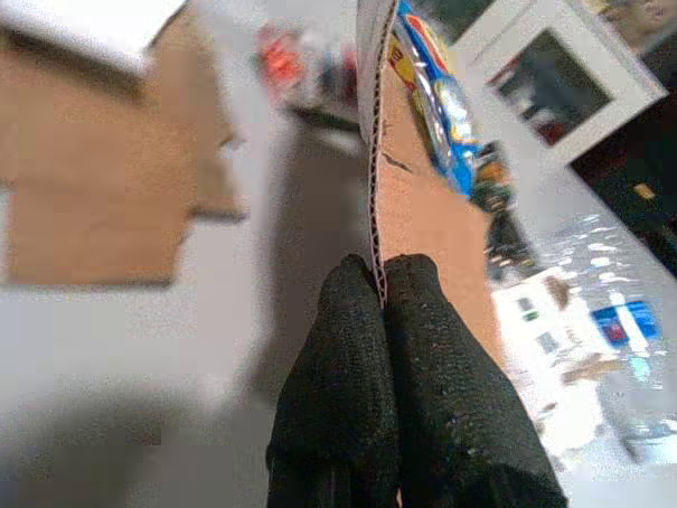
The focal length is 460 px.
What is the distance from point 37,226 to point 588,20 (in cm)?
108.4

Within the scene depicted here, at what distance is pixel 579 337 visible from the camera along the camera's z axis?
0.251 metres

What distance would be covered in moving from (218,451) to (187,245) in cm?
6.4

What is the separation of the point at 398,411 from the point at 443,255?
0.334ft

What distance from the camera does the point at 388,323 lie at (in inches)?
2.96

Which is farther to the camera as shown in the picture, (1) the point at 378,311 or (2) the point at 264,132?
(2) the point at 264,132

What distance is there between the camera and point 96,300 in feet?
0.393

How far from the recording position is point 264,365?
14.0cm

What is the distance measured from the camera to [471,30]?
0.965 meters

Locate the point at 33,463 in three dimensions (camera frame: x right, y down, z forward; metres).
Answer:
(-0.062, 0.043, 0.094)

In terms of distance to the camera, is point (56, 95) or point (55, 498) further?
point (56, 95)

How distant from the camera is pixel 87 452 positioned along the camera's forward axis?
0.101 meters

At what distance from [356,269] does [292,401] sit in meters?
0.031

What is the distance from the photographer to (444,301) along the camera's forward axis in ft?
0.254

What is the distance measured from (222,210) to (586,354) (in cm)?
21.2

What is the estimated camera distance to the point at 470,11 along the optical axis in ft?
3.120

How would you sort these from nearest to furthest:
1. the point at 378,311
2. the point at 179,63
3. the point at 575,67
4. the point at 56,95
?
the point at 378,311, the point at 56,95, the point at 179,63, the point at 575,67

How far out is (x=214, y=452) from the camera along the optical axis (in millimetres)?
118

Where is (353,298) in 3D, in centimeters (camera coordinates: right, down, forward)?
(0.2, 0.7, 7.4)

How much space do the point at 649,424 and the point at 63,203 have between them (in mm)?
314

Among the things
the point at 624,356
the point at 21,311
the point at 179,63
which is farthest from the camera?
the point at 624,356

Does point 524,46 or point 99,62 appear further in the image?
point 524,46

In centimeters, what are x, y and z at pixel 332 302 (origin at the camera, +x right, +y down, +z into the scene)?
(-0.1, 0.8, 7.5)
